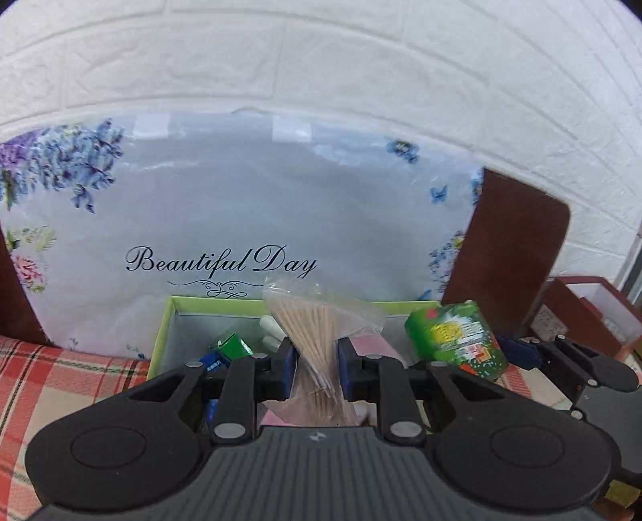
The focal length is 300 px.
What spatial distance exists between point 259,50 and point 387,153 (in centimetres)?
13.2

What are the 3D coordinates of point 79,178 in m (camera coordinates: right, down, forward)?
(-0.192, -0.076, 0.176)

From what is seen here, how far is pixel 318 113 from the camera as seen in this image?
8.47 inches

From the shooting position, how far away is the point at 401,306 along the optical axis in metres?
0.30

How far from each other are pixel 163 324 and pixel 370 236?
19.6 centimetres

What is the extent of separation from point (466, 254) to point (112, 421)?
327 mm

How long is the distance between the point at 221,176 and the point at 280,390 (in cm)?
16.9

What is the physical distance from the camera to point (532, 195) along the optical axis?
273 mm

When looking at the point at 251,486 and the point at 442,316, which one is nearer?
the point at 251,486

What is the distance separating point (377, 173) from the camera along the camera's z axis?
229 millimetres

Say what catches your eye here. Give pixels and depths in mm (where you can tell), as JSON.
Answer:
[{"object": "open light-green storage box", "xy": [168, 320], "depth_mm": 235}, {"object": "brown box", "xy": [582, 304]}, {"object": "checked tablecloth", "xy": [60, 372]}, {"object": "carton", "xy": [453, 340], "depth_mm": 174}]

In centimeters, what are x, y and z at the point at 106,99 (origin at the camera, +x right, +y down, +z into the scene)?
(-17.3, -14.1, 16.8)

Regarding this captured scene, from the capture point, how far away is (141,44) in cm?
15.1

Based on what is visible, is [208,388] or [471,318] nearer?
[208,388]

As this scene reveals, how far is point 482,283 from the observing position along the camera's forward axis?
1.068ft

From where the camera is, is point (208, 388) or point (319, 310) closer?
point (208, 388)

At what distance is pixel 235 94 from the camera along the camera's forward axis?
19.6 cm

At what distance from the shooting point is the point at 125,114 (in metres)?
0.17
